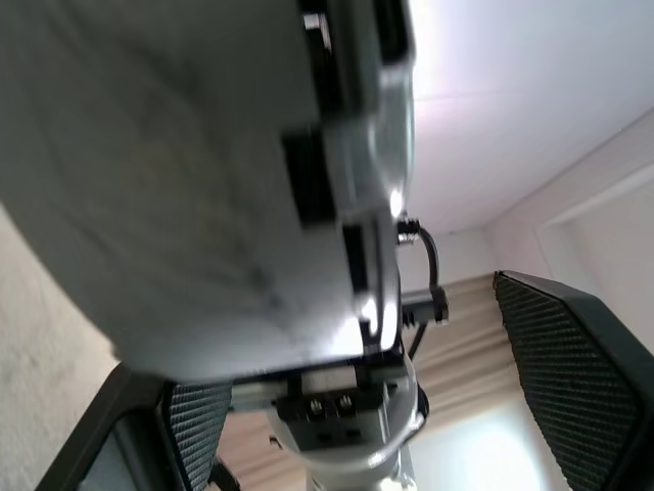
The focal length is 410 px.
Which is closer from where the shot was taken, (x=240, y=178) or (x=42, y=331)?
(x=240, y=178)

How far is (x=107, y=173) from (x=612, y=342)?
0.295 ft

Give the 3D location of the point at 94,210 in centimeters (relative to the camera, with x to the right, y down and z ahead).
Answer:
(-4.2, -0.7, 7.1)

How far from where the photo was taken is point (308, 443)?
0.143 m

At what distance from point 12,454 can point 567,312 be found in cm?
28.3

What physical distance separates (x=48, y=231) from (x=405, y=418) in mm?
137

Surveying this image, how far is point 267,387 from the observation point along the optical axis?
5.19 inches

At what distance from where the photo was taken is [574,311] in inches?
2.82

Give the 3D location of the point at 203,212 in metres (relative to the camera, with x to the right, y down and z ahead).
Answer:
(-0.022, -0.007, 0.073)

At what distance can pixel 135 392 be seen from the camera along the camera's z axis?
0.066 m

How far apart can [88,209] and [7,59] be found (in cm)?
2.5

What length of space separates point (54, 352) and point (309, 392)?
24.2 cm

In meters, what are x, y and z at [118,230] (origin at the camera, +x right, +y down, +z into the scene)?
(-0.037, -0.003, 0.071)

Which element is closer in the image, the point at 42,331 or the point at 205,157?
the point at 205,157

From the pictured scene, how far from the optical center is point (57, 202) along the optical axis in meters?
0.069

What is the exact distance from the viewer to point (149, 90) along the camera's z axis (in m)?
0.063

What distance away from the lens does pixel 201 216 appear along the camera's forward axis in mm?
73

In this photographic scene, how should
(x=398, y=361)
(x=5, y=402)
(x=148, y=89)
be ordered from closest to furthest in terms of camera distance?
(x=148, y=89) → (x=398, y=361) → (x=5, y=402)

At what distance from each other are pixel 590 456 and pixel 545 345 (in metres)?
0.020

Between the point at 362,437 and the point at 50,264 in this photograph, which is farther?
the point at 362,437

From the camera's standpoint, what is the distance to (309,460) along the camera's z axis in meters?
0.154

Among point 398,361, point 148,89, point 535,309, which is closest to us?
point 148,89

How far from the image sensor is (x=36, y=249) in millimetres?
73
